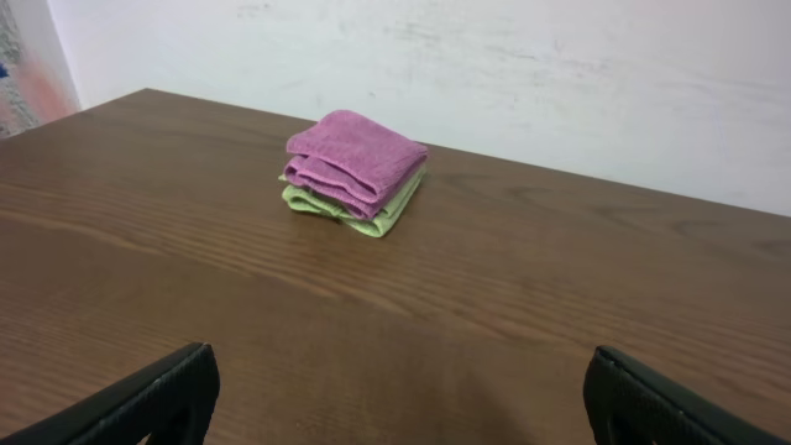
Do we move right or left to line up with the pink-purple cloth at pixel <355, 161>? left
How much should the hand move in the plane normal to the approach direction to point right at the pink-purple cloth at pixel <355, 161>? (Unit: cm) 4.2 cm left / 4.5 cm down
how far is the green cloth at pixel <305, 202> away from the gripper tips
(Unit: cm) 33.6 cm
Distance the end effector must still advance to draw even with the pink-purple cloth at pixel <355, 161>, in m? 0.302 m
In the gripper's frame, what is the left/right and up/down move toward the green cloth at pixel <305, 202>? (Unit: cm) 9.6 cm left / 9.0 cm down
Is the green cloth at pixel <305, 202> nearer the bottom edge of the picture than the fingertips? no
